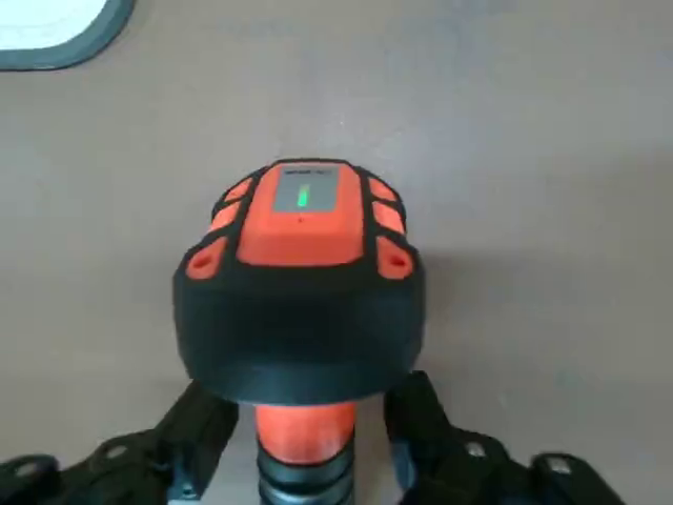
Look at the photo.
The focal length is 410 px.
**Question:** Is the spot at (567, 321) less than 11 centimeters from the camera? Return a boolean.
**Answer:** False

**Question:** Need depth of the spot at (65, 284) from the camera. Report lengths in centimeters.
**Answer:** 19.0 centimeters

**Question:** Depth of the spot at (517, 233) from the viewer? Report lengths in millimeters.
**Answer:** 179 millimeters

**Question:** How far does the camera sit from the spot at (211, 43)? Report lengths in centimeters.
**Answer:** 17.7 centimeters

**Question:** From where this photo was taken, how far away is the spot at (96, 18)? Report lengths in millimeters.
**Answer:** 176 millimeters

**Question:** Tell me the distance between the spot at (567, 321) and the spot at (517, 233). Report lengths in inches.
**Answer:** 1.8 inches

